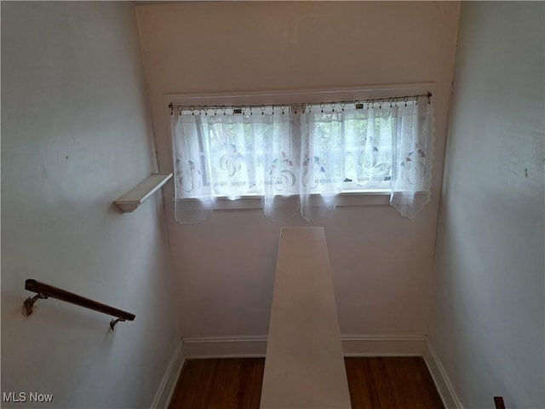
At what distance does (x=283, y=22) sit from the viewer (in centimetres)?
205

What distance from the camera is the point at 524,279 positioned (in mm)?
1411

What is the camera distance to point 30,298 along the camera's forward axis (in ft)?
3.62

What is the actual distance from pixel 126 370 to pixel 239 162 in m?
1.36

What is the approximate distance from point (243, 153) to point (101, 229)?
1001 millimetres

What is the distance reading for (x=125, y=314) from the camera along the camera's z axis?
1648 mm

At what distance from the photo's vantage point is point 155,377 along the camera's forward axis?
2193 mm

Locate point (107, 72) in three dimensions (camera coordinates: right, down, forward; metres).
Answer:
(-0.82, -0.65, 1.69)

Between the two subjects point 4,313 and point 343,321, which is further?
point 343,321

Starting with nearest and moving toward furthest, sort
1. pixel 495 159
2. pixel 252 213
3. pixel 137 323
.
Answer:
pixel 495 159
pixel 137 323
pixel 252 213

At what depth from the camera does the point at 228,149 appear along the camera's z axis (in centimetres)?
222

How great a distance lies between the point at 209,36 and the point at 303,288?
64.2 inches

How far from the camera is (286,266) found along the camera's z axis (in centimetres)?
154

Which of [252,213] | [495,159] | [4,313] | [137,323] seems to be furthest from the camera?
[252,213]

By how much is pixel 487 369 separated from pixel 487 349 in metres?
0.10

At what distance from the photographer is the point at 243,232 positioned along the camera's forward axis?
246 centimetres

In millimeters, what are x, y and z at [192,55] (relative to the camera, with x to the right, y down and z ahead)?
(-497, -927, 2123)

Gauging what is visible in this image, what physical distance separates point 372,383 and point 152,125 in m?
2.37

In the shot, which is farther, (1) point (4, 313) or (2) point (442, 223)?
(2) point (442, 223)

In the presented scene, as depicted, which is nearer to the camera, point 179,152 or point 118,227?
point 118,227

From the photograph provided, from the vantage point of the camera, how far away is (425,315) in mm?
2586

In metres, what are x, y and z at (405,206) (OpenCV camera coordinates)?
(0.90, 0.01, 2.31)

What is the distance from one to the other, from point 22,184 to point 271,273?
177cm
